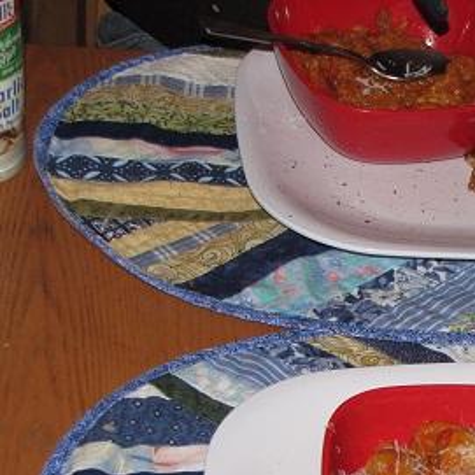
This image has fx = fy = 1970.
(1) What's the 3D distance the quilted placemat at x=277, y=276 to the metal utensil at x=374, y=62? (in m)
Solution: roughly 0.191 m
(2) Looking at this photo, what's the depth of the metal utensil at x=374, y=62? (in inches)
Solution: Its depth is about 49.1 in.
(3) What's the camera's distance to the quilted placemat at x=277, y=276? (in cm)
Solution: About 112.8 cm from the camera.
